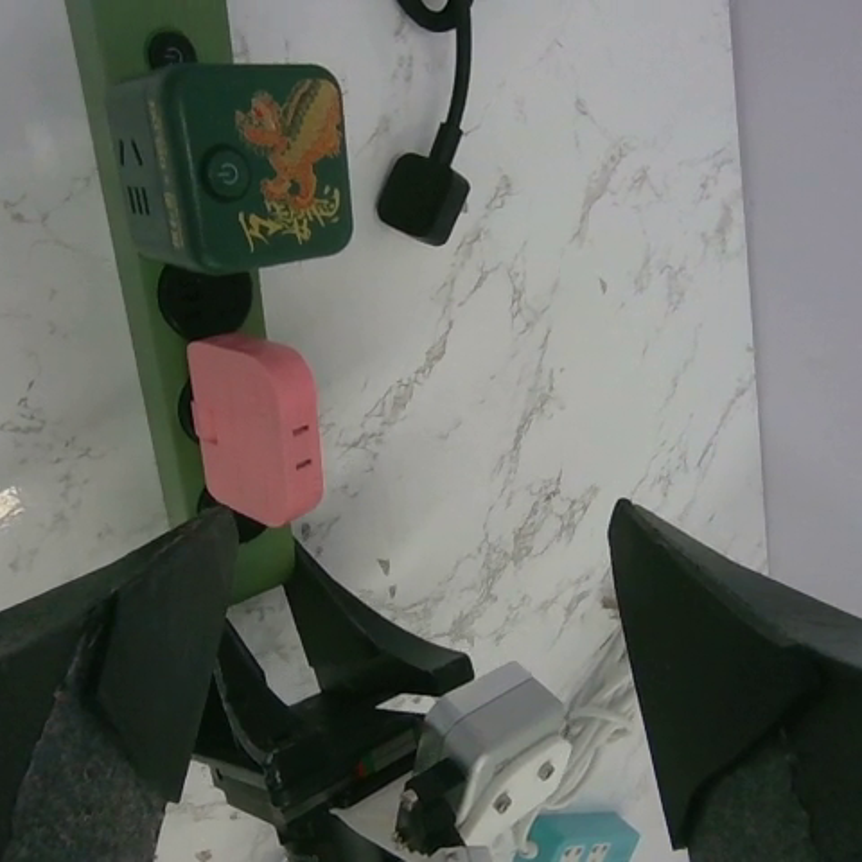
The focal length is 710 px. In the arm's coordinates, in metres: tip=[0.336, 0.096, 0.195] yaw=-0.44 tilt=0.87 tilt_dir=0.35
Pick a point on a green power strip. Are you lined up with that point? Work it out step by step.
Green power strip: at (115, 31)
Spot straight below the gripper: (171, 394)
Offset right in the picture ≈ -0.010 m
Offset up in the picture ≈ 0.113 m
Picture right, in the arm's axes = (cos(yaw), sin(yaw)) = (cos(-0.44), sin(-0.44)) = (0.905, -0.426)
Picture up, in the arm's axes = (-sin(yaw), cos(yaw)) = (0.426, 0.905)
Move = offset right × picture right + offset up × picture up = -0.010 × (0.905, -0.426) + 0.113 × (0.426, 0.905) = (0.039, 0.107) m
Goal = tip + move = (0.336, 0.096) + (0.039, 0.107) = (0.375, 0.203) m
Length of the move = √(0.039² + 0.107²) = 0.114 m
Lined up (within 0.02 m)? 0.114 ≥ 0.02, so no
